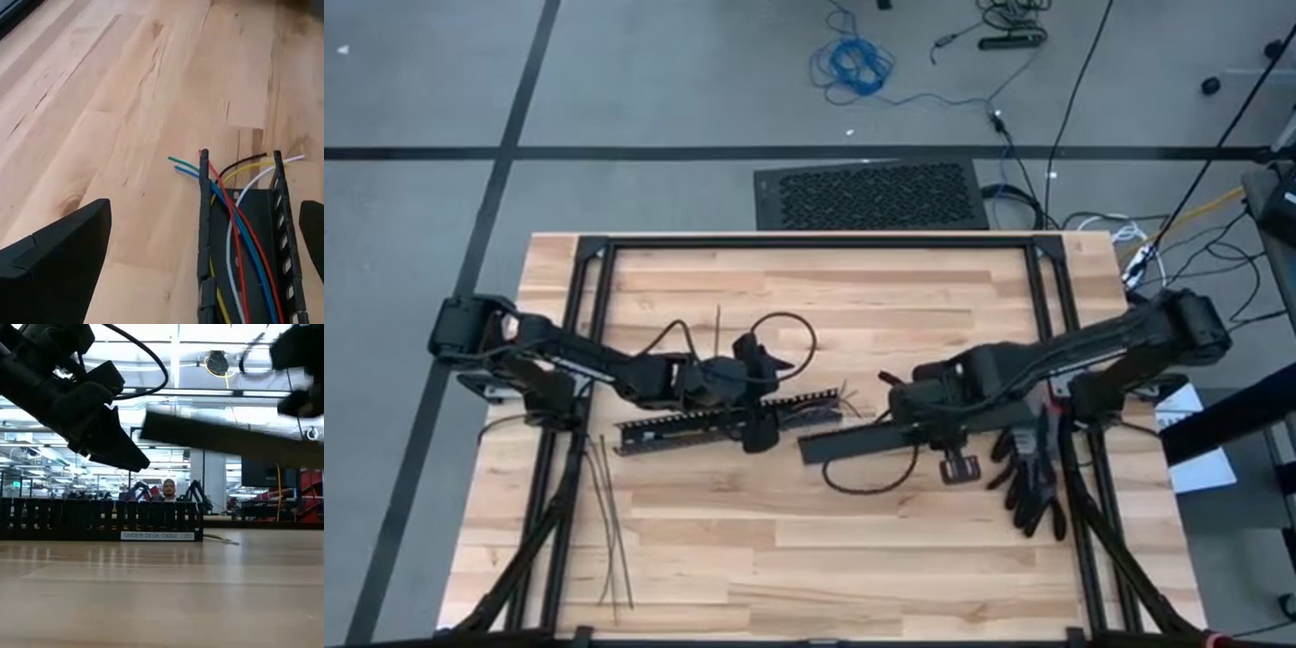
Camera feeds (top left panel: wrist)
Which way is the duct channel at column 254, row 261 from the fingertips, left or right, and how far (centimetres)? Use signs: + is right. 3.6
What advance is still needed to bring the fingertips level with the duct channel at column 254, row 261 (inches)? 2.4
